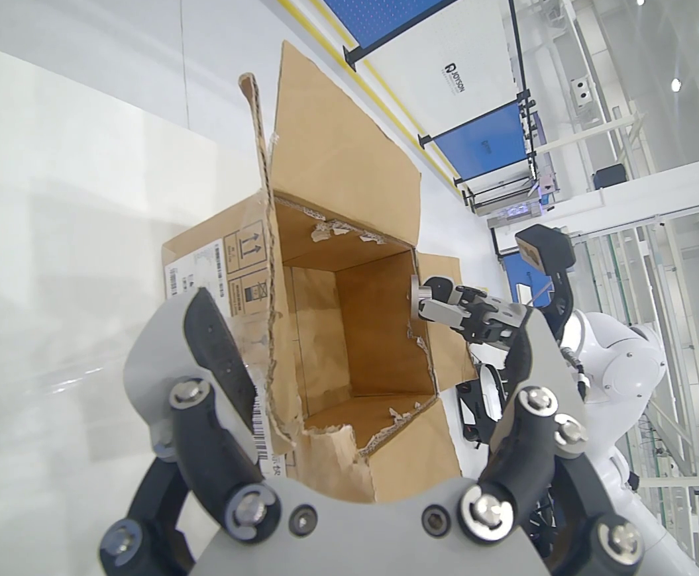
Q: Which is closest to the camera between the spot at (453, 156) and the spot at (146, 301)?
A: the spot at (453, 156)
B: the spot at (146, 301)
A: B
Q: At what distance from the camera does the spot at (636, 0) appear?
A: 41.52 metres
B: 19.09 metres
C: 8.78 metres
D: 4.04 metres
A: D
Q: Could you tell me how far apart the spot at (146, 301) and the spot at (642, 383) really are?
A: 1.99 metres
B: 0.28 metres
C: 0.54 metres
D: 1.03 metres
A: C
Q: Along the viewing direction, how far away is the spot at (642, 383)?
A: 0.32 metres
B: 0.59 metres
C: 1.10 metres
D: 2.03 metres
A: A
